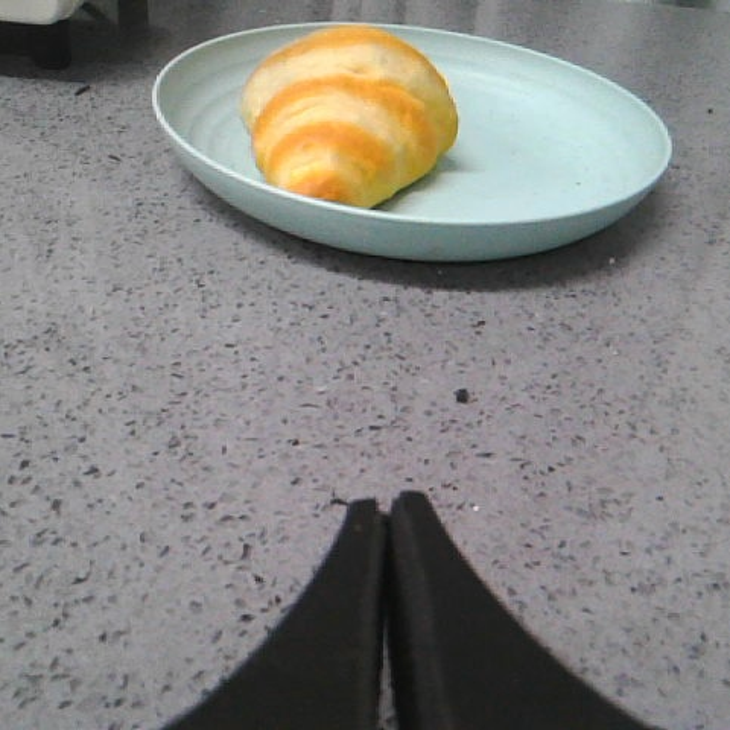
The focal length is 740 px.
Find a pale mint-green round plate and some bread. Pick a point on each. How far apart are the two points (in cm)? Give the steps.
Pale mint-green round plate: pixel (558, 151), depth ≈ 33.0 cm
Bread: pixel (349, 113), depth ≈ 25.5 cm
Offset in the image plane ≈ 8.9 cm
Depth offset = 33.0 − 25.5 = 7.5 cm
Straight-line distance = √(offset in the image plane² + depth offset²) = √(8.9² + 7.5²) = 11.6 cm
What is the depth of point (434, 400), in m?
0.197
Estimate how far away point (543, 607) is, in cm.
15.1
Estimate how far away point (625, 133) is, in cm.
31.7
